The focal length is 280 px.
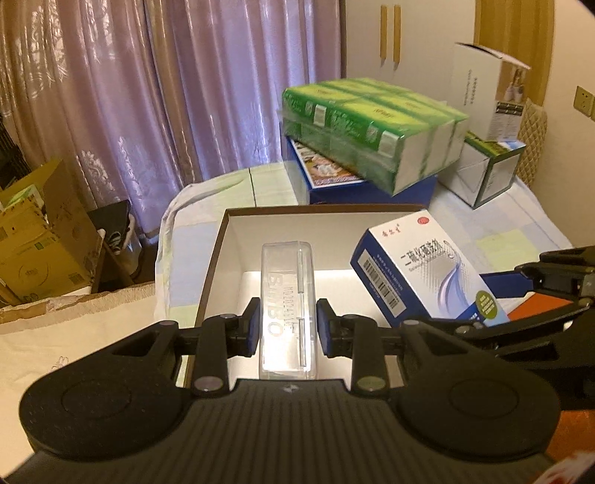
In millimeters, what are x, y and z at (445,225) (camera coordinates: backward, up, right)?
(-458, 21, 285)

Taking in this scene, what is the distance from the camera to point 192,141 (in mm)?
1261

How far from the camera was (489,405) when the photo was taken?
4.2cm

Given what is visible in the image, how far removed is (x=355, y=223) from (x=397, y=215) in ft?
0.18

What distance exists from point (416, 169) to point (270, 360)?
0.36 meters

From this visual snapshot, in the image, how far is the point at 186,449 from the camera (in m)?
0.04

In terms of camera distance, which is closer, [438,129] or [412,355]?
[412,355]

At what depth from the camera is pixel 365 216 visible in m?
0.33

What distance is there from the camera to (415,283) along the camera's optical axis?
15.2cm

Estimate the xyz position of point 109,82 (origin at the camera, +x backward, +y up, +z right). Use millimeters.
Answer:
(-951, 728, -857)

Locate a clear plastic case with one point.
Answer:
[286, 294]

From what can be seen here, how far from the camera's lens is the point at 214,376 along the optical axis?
63 millimetres

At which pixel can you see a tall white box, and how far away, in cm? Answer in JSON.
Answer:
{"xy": [483, 89], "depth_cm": 38.7}

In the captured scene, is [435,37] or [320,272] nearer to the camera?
[320,272]

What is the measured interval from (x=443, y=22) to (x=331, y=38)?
2.337ft

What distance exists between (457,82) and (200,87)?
1091mm

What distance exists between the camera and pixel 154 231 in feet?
5.11

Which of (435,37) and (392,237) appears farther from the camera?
(435,37)

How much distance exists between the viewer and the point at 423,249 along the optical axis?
0.556 feet

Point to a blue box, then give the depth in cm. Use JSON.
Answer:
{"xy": [372, 190], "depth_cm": 41.0}
